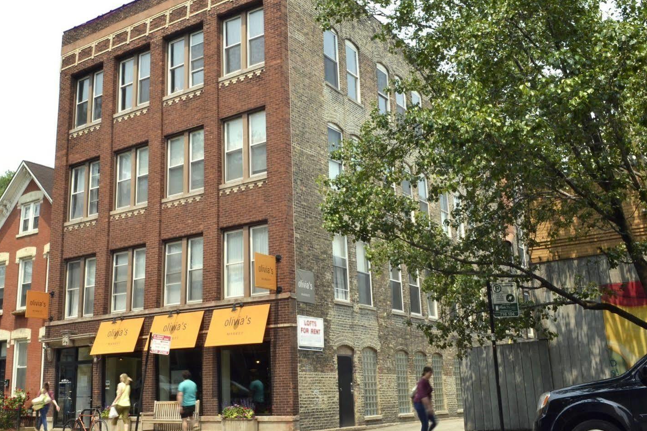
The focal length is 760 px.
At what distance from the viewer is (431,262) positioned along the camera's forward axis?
1496 centimetres

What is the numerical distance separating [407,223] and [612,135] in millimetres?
4062

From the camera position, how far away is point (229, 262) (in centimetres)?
2353

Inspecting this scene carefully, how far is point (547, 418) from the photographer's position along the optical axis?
35.2ft

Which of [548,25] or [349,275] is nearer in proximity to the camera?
[548,25]

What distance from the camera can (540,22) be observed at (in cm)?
1281

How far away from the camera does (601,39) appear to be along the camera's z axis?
11.3 m

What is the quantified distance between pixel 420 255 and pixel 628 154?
416 cm

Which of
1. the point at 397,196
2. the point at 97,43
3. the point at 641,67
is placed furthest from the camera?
the point at 97,43

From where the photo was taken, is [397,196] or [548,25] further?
[397,196]

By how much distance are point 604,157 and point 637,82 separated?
1.29m

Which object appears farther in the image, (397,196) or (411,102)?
(411,102)

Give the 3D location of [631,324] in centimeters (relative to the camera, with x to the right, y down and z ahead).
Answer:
(617, 217, 1565)

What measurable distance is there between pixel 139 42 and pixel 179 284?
929 cm

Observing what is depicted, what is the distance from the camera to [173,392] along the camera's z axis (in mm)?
23659

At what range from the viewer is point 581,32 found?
12.4 metres

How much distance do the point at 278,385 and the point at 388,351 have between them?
20.9 ft

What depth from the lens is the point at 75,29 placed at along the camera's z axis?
29.6 metres

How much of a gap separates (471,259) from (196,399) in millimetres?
9880

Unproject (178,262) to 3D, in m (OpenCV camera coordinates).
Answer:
(-4.76, 1.55, 24.75)

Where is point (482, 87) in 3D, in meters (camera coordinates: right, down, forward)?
(2.53, -2.04, 12.16)

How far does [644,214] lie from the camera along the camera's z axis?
1364 centimetres

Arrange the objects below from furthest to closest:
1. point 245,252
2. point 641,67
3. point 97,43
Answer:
point 97,43
point 245,252
point 641,67
